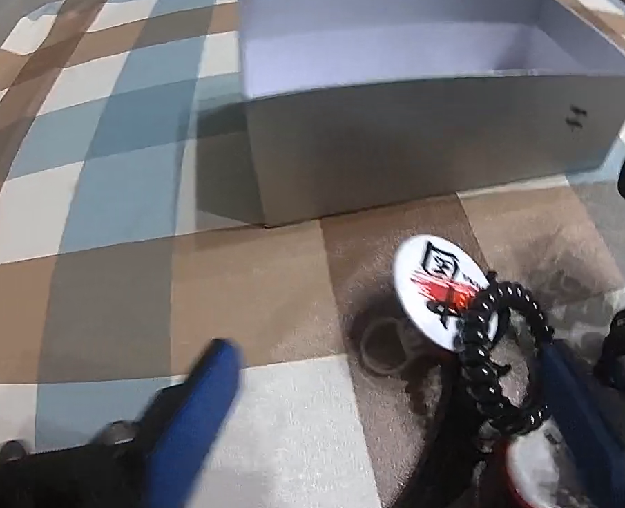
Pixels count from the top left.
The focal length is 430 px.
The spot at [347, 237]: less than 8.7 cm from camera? No
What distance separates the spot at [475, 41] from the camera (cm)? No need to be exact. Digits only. 22
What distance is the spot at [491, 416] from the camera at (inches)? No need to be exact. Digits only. 4
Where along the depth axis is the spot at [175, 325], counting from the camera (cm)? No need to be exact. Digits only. 16
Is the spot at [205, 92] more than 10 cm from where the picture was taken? Yes
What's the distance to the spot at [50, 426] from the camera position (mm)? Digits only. 133
